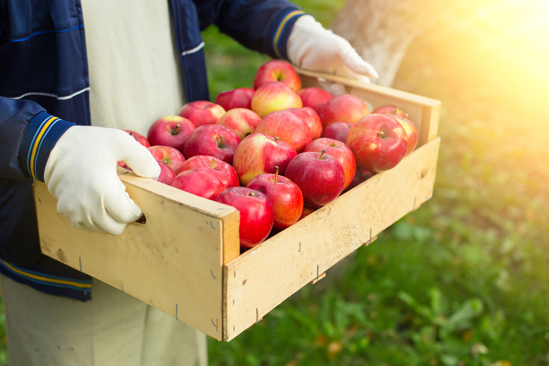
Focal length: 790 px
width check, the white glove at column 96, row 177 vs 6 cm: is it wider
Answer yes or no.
Yes

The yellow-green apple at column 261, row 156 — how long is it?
8.0 cm

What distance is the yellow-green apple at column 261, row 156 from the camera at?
97.2 cm

